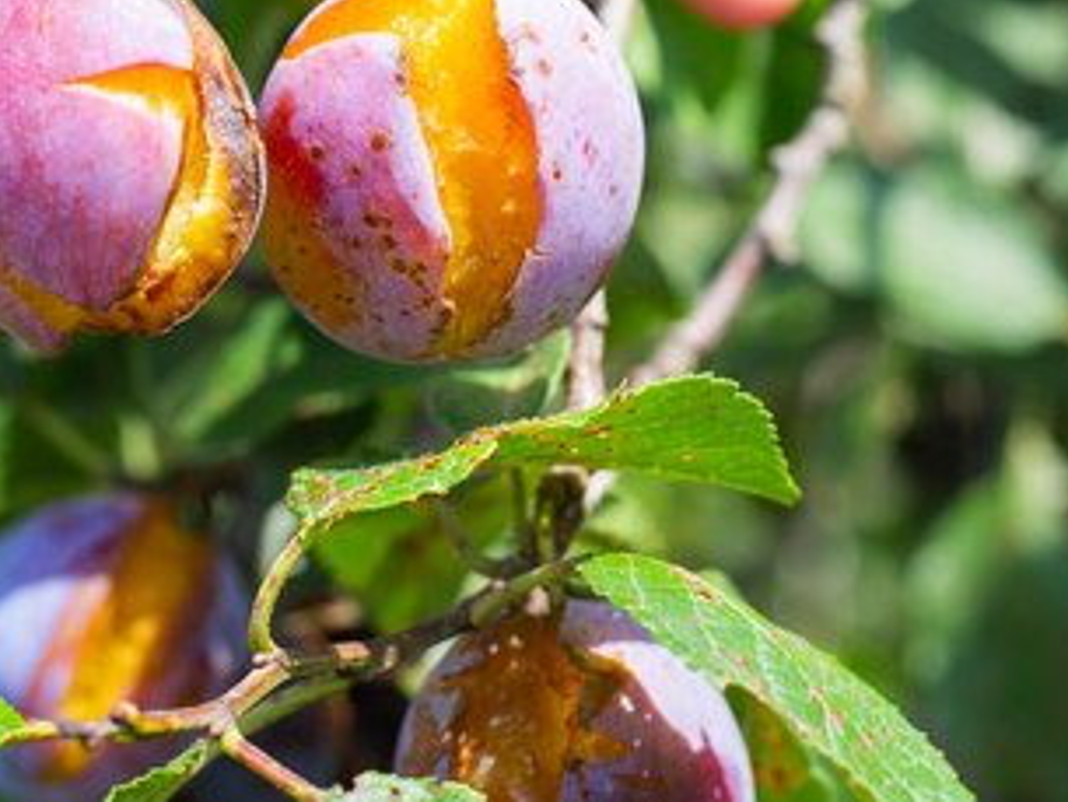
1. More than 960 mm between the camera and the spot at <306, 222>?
no
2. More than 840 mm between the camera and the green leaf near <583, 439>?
no
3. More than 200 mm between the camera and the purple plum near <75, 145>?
yes
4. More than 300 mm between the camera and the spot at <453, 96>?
yes
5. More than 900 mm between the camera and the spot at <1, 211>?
no
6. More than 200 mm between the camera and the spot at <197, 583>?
yes
